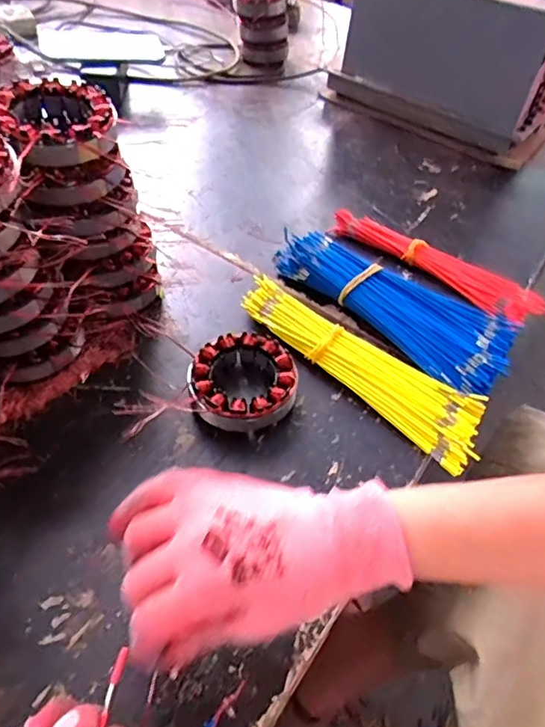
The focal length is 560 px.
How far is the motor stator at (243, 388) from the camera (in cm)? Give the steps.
Edge pixels: (187, 382), (298, 382)
True size ≈ 9.2 cm
Size in the image = 298 − 187 = 111 px
Depth = focal length × true size ÷ size in the image = 560 × 9.2 ÷ 111 = 46.4 cm
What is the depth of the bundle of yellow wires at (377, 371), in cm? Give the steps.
Edge pixels: (254, 279), (478, 455)
True size ≈ 25.7 cm
Size in the image = √((478 − 254)² + (455 − 279)²) = 285 px
Depth = focal length × true size ÷ size in the image = 560 × 25.7 ÷ 285 = 50.5 cm
